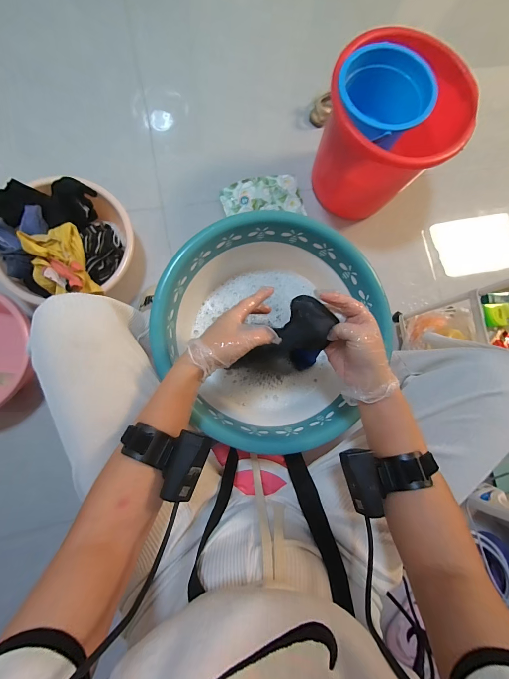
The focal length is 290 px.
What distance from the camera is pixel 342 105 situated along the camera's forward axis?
597 millimetres

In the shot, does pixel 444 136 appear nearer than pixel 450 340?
No

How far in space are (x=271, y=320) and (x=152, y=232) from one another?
1.689 feet

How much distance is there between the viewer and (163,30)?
1.360 m

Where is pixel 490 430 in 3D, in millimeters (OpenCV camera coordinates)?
(302, 116, 366)

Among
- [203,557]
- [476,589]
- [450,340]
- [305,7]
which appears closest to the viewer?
[476,589]

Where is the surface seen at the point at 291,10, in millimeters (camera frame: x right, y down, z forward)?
(175, -1554, 1354)

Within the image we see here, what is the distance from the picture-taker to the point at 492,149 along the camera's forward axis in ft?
3.330

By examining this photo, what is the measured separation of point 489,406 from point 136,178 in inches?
38.73

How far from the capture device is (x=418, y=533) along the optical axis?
0.303m

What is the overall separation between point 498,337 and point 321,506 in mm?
500

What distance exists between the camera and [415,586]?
0.298 m

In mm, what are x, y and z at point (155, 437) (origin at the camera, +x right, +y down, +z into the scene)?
(-107, 106, 311)

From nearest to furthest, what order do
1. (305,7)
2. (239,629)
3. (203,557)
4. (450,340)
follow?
(239,629), (203,557), (450,340), (305,7)

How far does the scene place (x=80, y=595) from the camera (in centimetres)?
21.6

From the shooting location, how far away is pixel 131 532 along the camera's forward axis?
28.8cm

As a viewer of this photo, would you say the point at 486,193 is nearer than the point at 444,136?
No

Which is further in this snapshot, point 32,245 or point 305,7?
point 305,7

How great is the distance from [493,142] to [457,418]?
1.166 meters

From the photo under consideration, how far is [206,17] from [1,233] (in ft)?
4.905

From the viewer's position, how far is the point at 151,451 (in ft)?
1.007

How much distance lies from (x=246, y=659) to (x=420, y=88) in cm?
92.4

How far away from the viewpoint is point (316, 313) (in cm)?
35.0
